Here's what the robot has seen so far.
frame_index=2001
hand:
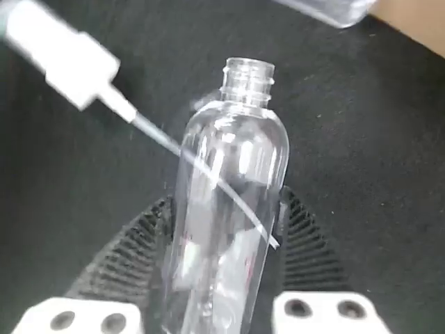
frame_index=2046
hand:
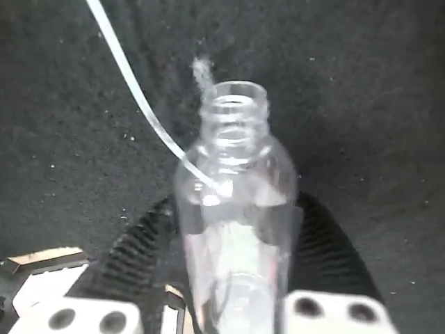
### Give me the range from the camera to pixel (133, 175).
Somewhere near 143 millimetres.

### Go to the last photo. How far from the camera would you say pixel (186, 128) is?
Pixel (186, 128) sits about 125 millimetres away.

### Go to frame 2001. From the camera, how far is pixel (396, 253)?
155 millimetres or so.

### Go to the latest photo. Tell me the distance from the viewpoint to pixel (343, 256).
Estimated at 93 millimetres.

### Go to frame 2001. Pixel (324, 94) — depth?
The camera is 138 millimetres from pixel (324, 94).

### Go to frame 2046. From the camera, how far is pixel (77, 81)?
That's 120 millimetres.

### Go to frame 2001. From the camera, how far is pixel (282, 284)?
Close to 87 millimetres.

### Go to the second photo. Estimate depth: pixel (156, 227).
109 millimetres.

